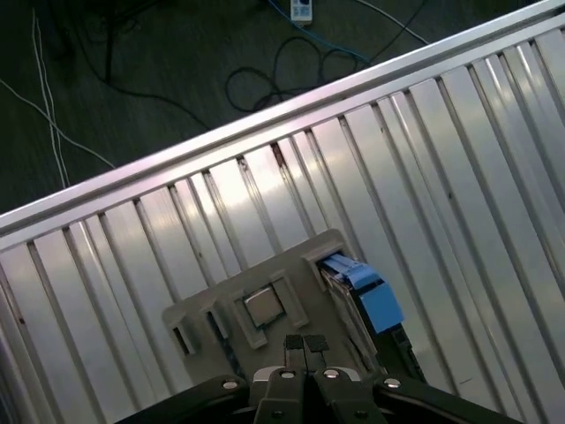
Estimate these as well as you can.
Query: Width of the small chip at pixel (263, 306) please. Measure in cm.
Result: 3.1 centimetres
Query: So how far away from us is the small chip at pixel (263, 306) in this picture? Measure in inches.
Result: 14.1 inches
